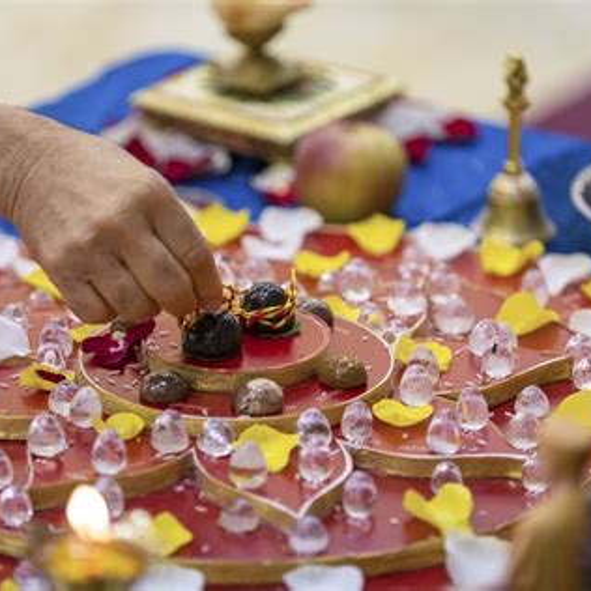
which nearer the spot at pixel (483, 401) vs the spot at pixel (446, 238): spot at pixel (483, 401)
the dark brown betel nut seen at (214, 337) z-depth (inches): 46.9
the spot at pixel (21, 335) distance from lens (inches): 49.8
